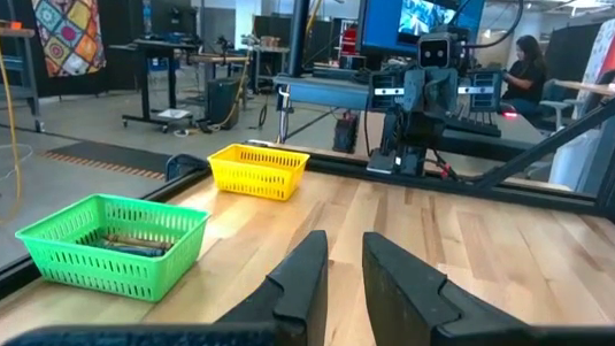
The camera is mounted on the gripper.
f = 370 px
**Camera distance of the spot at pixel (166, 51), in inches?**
About 158.1 in

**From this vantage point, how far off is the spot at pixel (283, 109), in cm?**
About 121.8 cm

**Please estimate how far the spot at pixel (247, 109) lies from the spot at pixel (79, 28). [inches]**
About 96.7 in

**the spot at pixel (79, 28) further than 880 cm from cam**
No

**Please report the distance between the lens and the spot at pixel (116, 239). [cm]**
About 44.2 cm

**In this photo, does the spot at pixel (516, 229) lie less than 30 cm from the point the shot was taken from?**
No

